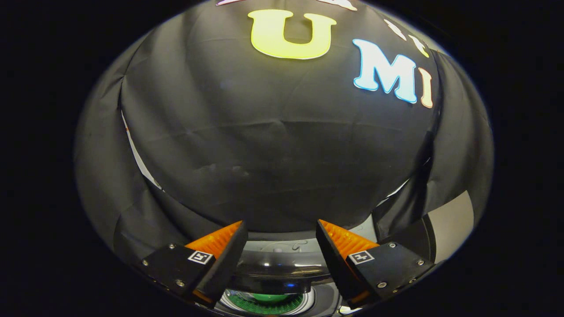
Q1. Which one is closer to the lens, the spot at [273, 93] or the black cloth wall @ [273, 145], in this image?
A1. the spot at [273, 93]

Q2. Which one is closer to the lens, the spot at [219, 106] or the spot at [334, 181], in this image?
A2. the spot at [219, 106]

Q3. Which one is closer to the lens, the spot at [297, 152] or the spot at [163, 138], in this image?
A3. the spot at [163, 138]

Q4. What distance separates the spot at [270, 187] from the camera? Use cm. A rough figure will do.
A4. about 59 cm

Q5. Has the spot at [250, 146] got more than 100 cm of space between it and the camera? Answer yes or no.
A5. no

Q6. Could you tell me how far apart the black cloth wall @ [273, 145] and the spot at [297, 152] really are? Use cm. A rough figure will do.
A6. about 11 cm

